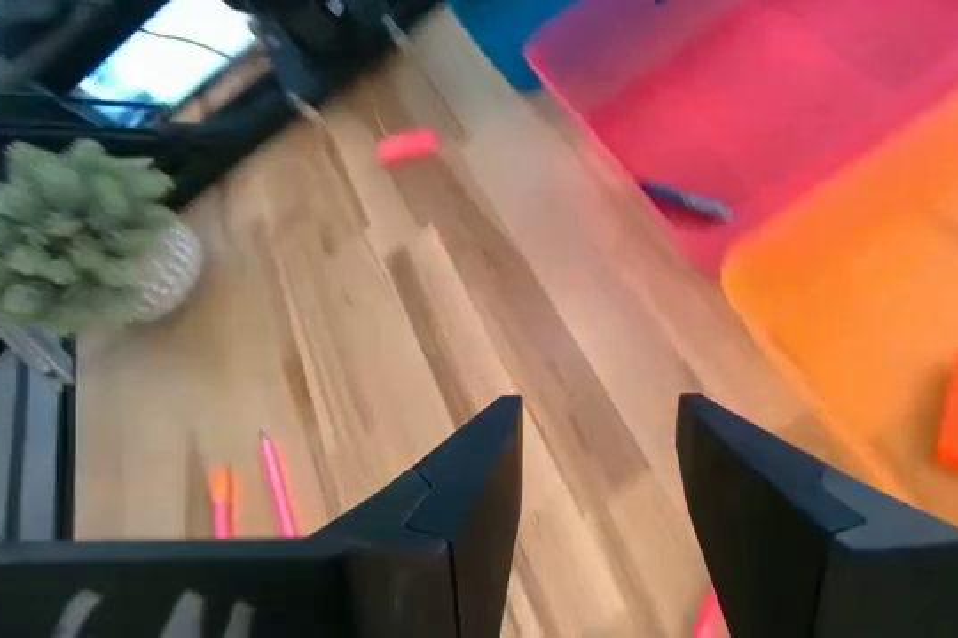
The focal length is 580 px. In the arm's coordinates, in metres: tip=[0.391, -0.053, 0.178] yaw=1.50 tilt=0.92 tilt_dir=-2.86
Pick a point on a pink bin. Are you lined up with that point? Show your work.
Pink bin: pixel (731, 94)
Going straight down, the gripper lands at: (742, 534)
Offset right in the image ~ 0.031 m
Offset up in the image ~ 0.256 m
Image right, in the arm's axes = (cos(yaw), sin(yaw)) = (cos(1.50), sin(1.50)) = (0.071, 0.997)
Image up, in the arm's axes = (-sin(yaw), cos(yaw)) = (-0.997, 0.071)
Move = offset right * image right + offset up * image up = 0.031 * (0.071, 0.997) + 0.256 * (-0.997, 0.071) = (-0.253, 0.049) m
Goal = tip + move = (0.391, -0.053) + (-0.253, 0.049) = (0.138, -0.004) m
Length of the move = sqrt((-0.253)**2 + 0.049**2) = 0.258 m
Lined up (within 0.02 m)? 0.258 >= 0.02, so no
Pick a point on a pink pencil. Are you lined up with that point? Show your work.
Pink pencil: pixel (286, 523)
Going straight down, the gripper lands at: (742, 534)
Offset right in the image ~ -0.270 m
Offset up in the image ~ 0.016 m
Image right, in the arm's axes = (cos(yaw), sin(yaw)) = (cos(1.50), sin(1.50)) = (0.071, 0.997)
Image up, in the arm's axes = (-sin(yaw), cos(yaw)) = (-0.997, 0.071)
Move = offset right * image right + offset up * image up = -0.270 * (0.071, 0.997) + 0.016 * (-0.997, 0.071) = (-0.035, -0.268) m
Goal = tip + move = (0.391, -0.053) + (-0.035, -0.268) = (0.356, -0.321) m
Length of the move = sqrt((-0.035)**2 + (-0.268)**2) = 0.270 m
Lined up (within 0.02 m)? 0.270 >= 0.02, so no
